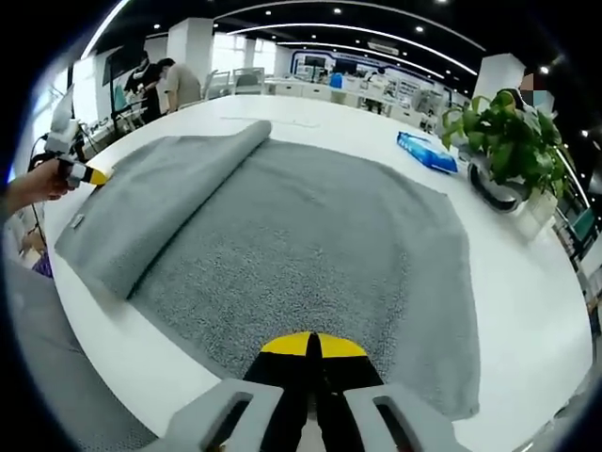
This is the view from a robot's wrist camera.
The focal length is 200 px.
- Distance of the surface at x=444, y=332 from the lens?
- ~11.9 centimeters.
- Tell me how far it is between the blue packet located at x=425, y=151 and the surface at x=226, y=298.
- ~47.8 centimeters.
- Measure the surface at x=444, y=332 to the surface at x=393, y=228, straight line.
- ~11.7 centimeters.
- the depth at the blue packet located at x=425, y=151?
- ~37.1 centimeters.
